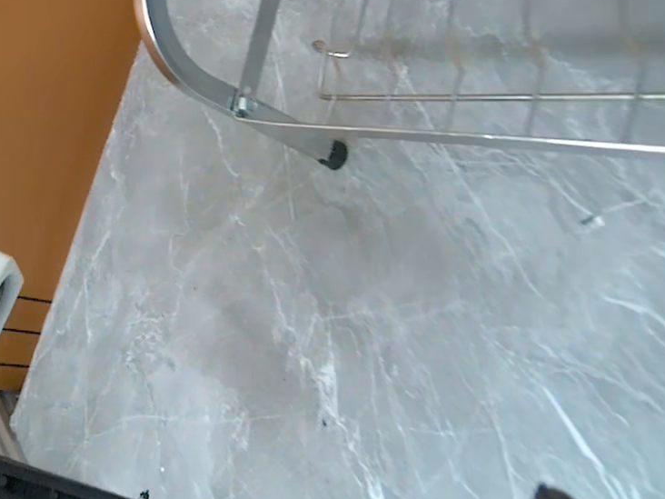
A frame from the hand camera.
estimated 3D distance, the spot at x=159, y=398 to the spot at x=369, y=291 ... 0.192 m.
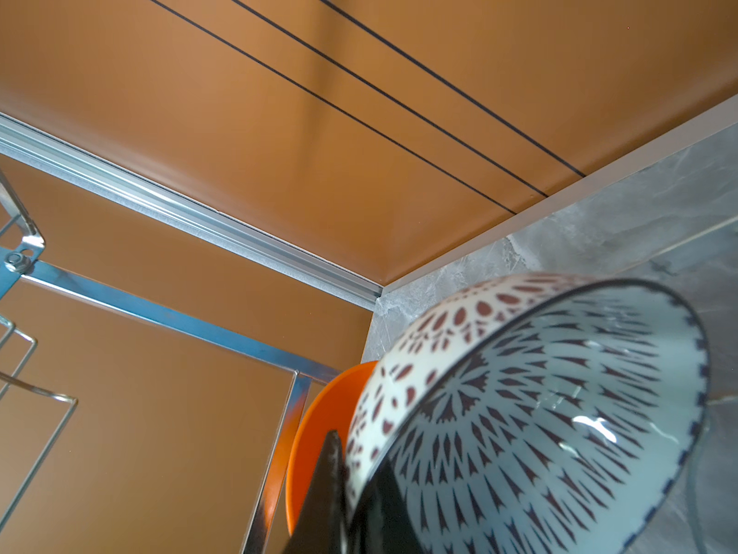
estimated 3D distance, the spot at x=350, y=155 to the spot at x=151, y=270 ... 0.400 m.
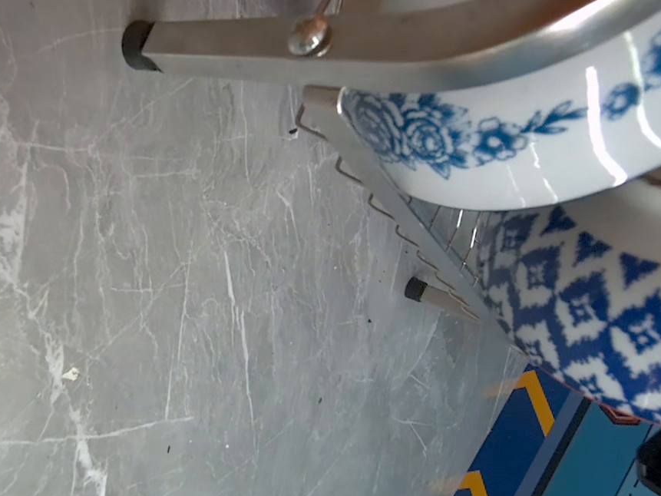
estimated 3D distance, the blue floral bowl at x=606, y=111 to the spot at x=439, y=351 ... 0.425 m.
